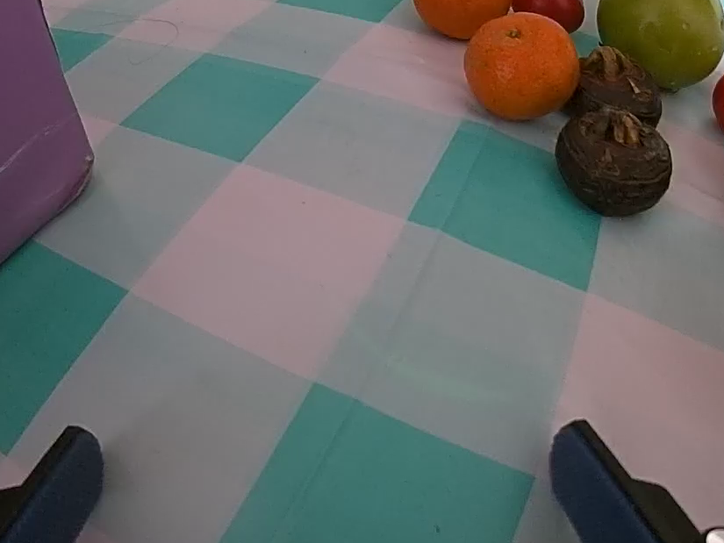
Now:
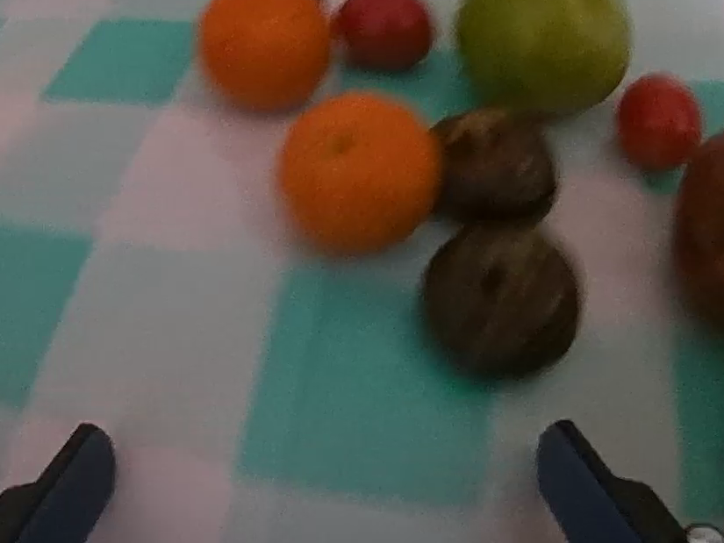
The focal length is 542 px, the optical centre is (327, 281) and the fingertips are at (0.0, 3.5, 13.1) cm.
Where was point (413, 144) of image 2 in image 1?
[563, 41]
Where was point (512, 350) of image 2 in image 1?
[620, 178]
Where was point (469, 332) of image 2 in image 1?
[589, 160]
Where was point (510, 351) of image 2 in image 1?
[619, 178]
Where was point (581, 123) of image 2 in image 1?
[685, 95]
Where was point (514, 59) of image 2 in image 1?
[635, 32]
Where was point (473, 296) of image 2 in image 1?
[594, 138]
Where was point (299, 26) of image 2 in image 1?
out of view
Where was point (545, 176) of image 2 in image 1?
[653, 104]
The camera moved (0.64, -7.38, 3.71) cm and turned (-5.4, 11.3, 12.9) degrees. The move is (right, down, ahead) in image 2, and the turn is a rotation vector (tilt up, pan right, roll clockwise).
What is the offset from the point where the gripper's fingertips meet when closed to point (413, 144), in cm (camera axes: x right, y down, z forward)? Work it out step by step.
Same point in image 1: (563, 41)
Lens distortion: too large to triangulate
Estimated depth ~ 11.9 cm
Right of the camera = (x - centre x) * depth / focal length = (413 - 327) * 11.9 / 542 = 1.9 cm
Down from the camera = (y - centre y) * depth / focal length = (144 - 281) * 11.9 / 542 = -3.0 cm
From the fingertips = (right, down, depth) - fingertips = (1.9, -3.0, 11.9) - (0.0, 3.5, 13.1) = (1.9, -6.5, -1.2) cm
Is that point where the fingertips would close? no
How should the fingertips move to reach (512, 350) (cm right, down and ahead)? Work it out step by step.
Same point in image 1: (620, 178)
Lens distortion: too large to triangulate
Estimated depth ~ 11.2 cm
Right of the camera ~ 4.0 cm
Down from the camera ~ 1.5 cm
From the fingertips = (right, down, depth) - fingertips = (4.0, 1.5, 11.2) - (0.0, 3.5, 13.1) = (4.0, -2.0, -1.9) cm
Is that point where the fingertips would close? no
